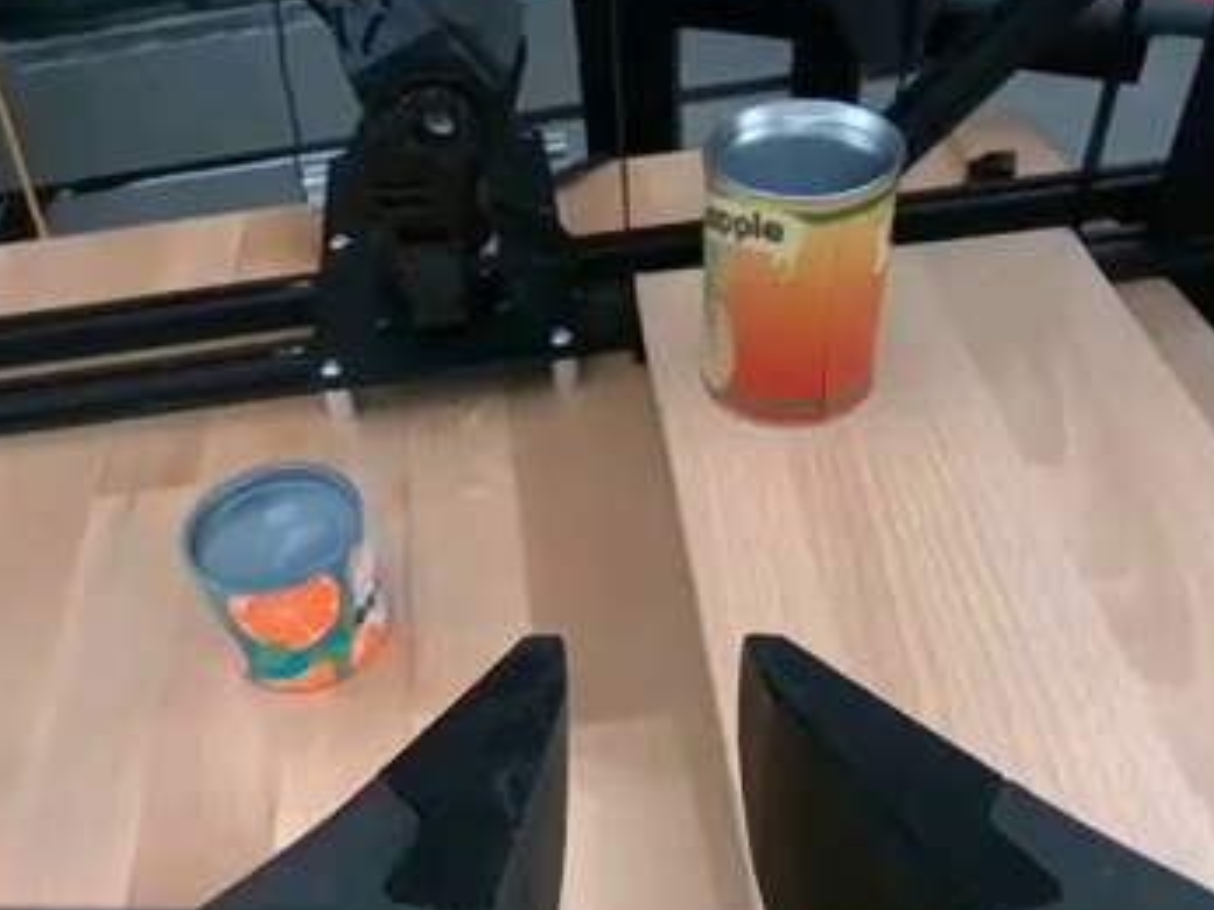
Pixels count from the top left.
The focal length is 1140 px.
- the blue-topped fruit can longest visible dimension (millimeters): 82
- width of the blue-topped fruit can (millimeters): 57
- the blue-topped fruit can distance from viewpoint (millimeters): 396
